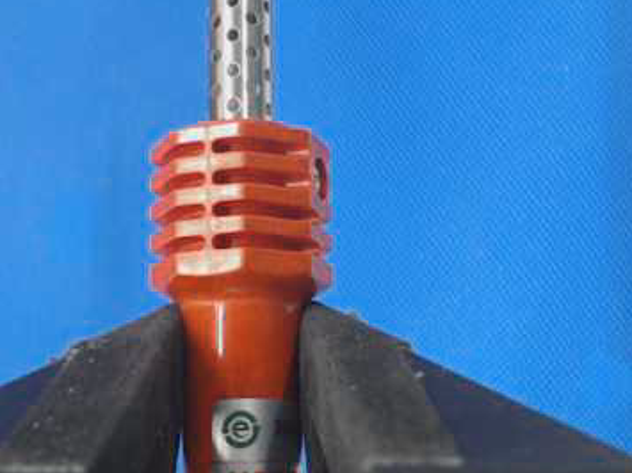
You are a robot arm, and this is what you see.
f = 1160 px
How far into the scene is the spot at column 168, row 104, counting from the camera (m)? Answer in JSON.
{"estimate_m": 0.286}
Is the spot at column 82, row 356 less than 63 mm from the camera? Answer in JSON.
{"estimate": false}
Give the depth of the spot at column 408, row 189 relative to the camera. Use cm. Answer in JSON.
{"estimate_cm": 27.9}
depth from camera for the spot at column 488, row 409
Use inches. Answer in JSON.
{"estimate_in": 4.1}
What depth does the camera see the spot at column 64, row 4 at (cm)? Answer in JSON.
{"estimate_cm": 29.1}
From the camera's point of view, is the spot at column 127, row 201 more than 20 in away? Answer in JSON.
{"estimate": false}
